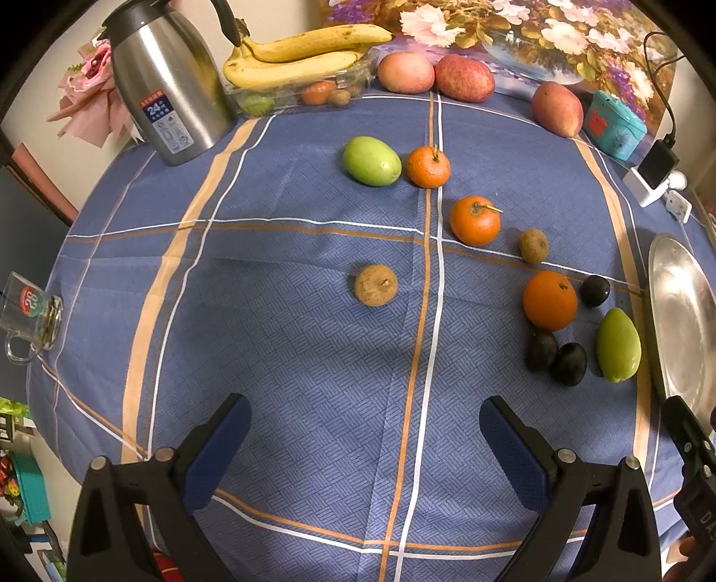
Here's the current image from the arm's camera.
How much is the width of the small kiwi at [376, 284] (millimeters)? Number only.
26
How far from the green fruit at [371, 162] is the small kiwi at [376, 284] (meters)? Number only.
0.102
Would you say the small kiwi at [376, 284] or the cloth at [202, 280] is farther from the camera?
cloth
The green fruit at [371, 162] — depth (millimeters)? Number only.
188
